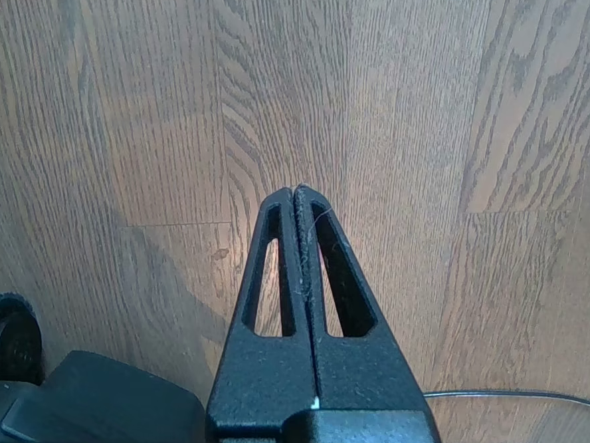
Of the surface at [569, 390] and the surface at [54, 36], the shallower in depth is the surface at [54, 36].
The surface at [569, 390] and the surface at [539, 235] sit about 25.2 cm from each other.
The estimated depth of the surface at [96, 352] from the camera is 53.7 cm.
